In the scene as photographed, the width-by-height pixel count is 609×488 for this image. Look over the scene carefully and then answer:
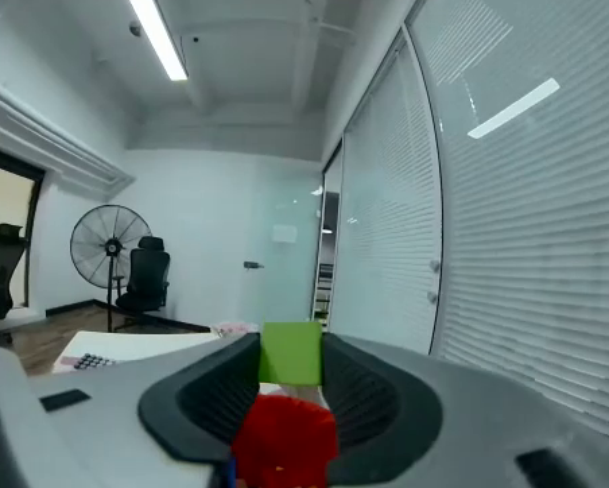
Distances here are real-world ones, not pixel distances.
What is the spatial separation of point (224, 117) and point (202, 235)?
5.891 feet

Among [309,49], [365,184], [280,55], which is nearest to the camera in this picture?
[365,184]

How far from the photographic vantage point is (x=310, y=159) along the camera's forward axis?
104.97 inches

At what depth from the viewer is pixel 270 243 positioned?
246.5 cm

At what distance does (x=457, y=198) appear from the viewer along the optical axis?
0.531 m

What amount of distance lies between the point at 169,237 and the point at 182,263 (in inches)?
15.77

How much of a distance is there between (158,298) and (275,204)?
75.37 inches

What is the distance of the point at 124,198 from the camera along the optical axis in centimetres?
229.6

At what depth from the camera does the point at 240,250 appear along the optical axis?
2423 millimetres

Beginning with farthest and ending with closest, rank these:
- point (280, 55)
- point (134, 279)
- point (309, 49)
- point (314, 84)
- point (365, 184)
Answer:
point (314, 84) > point (134, 279) > point (280, 55) > point (309, 49) > point (365, 184)

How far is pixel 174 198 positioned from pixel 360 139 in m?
2.414

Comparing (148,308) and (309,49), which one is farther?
(148,308)

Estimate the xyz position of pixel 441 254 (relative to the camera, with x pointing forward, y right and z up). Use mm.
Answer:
(582, 433, -35)

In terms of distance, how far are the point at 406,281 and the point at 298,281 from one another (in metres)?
1.831

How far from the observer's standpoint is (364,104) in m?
1.285

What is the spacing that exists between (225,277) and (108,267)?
1.311 meters

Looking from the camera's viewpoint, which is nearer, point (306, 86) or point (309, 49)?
point (309, 49)

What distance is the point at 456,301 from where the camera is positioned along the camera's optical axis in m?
0.506

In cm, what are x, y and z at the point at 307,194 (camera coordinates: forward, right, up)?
(256.8, 4.8, 63.7)

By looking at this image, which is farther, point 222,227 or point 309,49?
point 222,227

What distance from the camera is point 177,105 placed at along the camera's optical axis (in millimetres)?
2475

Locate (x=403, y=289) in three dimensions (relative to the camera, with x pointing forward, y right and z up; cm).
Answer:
(76.8, 39.7, -18.2)

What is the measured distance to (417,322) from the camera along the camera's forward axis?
65.0 cm
